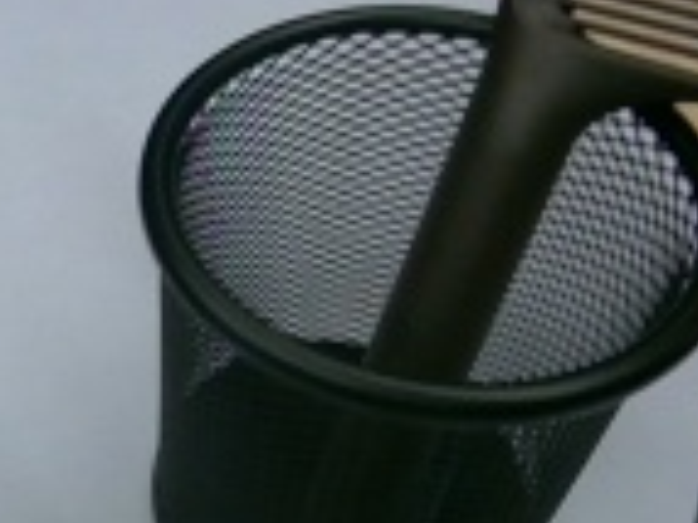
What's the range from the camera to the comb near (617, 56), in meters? approximately 0.162 m
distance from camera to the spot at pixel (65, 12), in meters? approximately 0.362 m
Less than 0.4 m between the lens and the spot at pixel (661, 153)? yes
